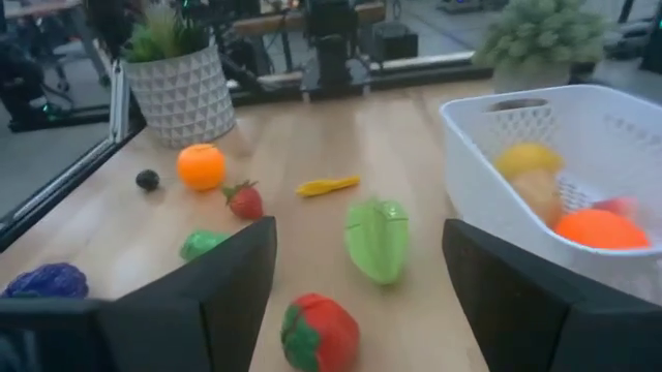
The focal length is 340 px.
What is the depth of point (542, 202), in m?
0.25
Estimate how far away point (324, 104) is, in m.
0.58
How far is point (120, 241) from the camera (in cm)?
33.2
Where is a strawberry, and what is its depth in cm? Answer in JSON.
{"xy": [244, 200], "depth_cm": 32.5}
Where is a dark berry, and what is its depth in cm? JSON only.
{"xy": [148, 177], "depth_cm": 40.2}
